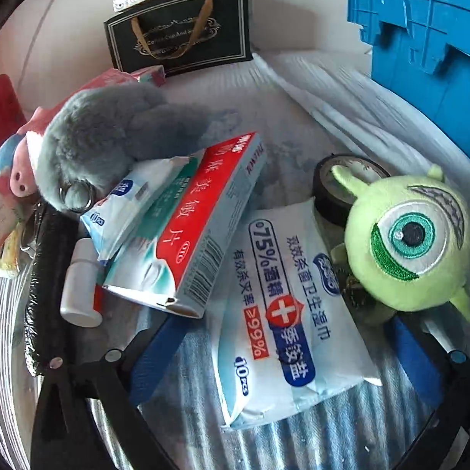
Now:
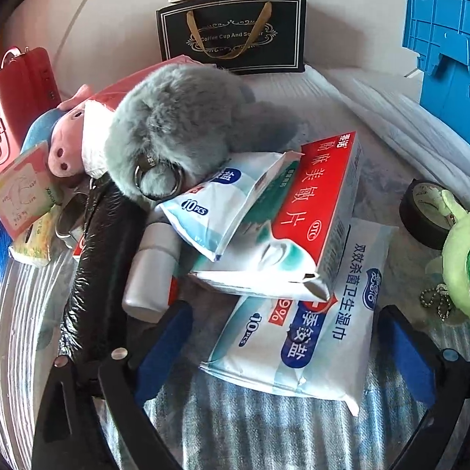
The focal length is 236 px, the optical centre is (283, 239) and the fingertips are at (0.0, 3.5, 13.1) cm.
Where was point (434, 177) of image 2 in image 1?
[361, 149]
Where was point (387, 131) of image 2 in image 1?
[318, 108]
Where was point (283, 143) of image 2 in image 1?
[196, 141]
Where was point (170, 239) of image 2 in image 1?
[91, 250]
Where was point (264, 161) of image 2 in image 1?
[155, 169]
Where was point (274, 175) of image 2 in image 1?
[159, 185]
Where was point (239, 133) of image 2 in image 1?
[135, 143]
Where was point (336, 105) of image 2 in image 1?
[273, 89]
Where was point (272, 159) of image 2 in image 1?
[162, 166]
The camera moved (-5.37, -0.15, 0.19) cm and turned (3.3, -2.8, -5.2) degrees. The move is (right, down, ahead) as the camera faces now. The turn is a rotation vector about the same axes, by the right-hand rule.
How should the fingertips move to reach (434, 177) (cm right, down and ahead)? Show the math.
Same point in image 1: (361, 149)
Lens distortion: too large to triangulate
Depth ≈ 16.9 cm
Right of the camera ≈ 13.1 cm
Down from the camera ≈ -5.3 cm
From the fingertips = (right, down, depth) − fingertips = (13.1, -5.3, 16.9) − (0.0, 3.5, 13.1) = (13.1, -8.8, 3.8) cm
If I closed now, would that point be between the fingertips? no
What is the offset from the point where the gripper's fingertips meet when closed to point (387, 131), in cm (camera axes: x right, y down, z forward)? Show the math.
Same point in image 1: (318, 108)
Lens distortion: too large to triangulate
Depth ≈ 20.6 cm
Right of the camera ≈ 10.6 cm
Down from the camera ≈ -11.0 cm
From the fingertips = (right, down, depth) − fingertips = (10.6, -11.0, 20.6) − (0.0, 3.5, 13.1) = (10.6, -14.5, 7.5) cm
If I closed now, would that point be between the fingertips? no
